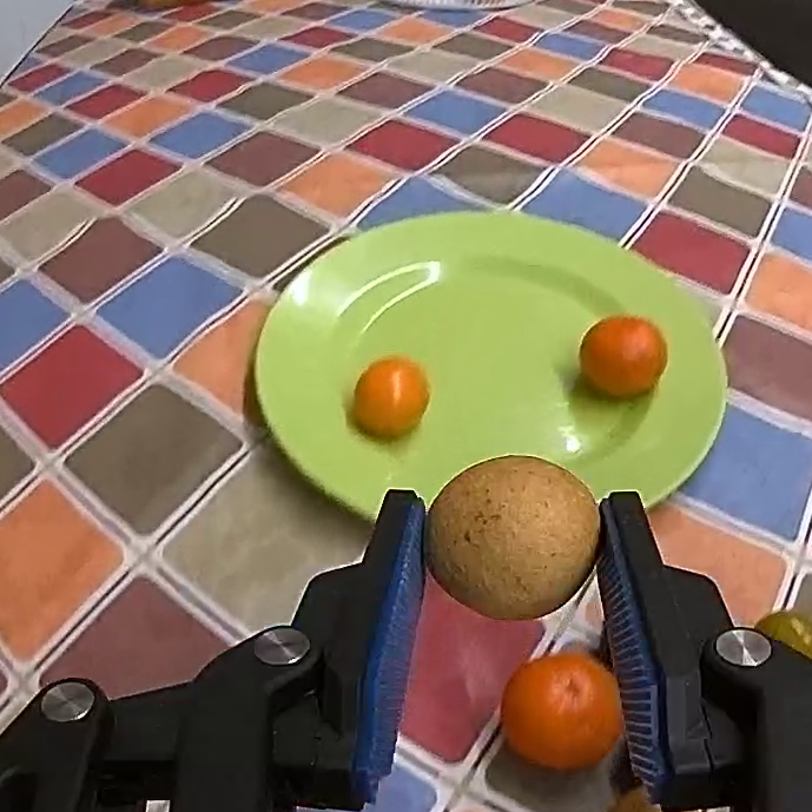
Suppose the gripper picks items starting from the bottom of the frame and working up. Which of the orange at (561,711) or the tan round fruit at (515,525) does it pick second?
the tan round fruit
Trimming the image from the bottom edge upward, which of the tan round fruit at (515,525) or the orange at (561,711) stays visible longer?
the tan round fruit
